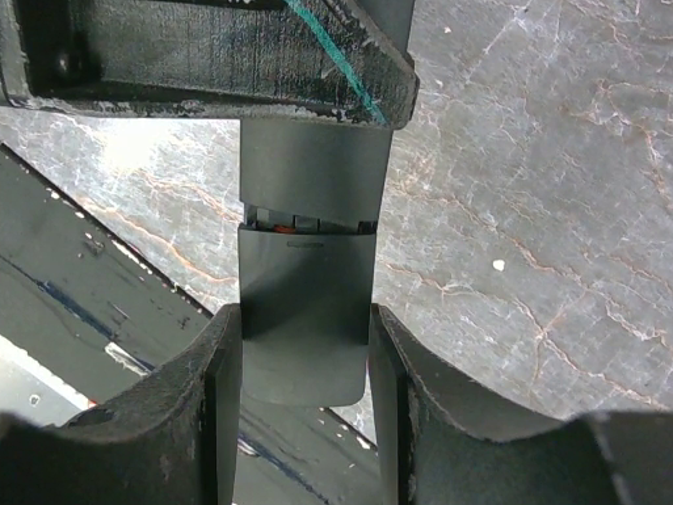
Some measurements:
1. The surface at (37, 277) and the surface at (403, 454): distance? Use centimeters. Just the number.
31.7
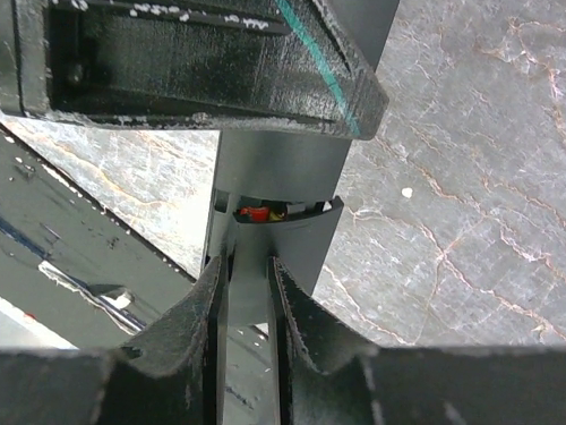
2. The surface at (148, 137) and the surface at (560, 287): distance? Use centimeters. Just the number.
30.5
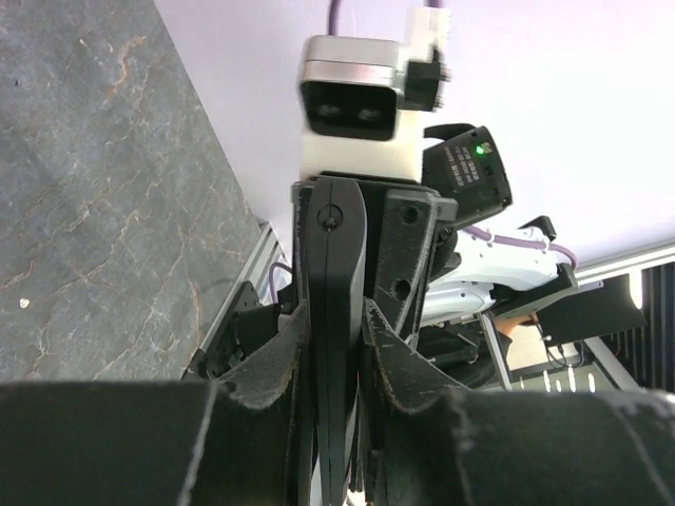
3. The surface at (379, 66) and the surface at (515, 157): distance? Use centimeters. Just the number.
64.3
